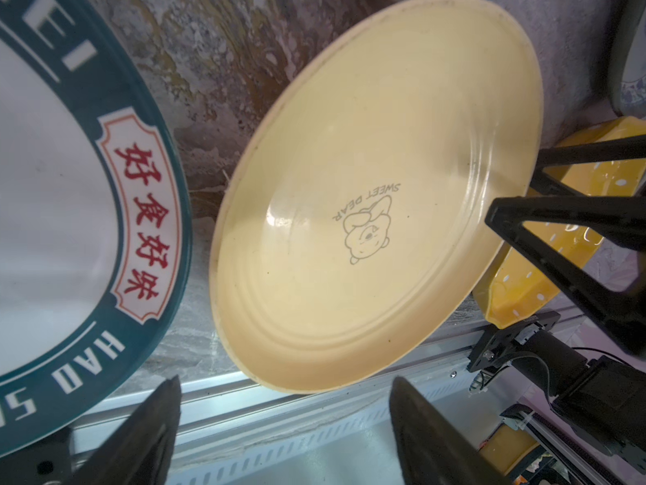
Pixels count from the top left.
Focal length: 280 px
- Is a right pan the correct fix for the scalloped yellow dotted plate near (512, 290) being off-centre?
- Yes
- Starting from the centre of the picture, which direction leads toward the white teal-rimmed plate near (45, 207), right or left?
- Left
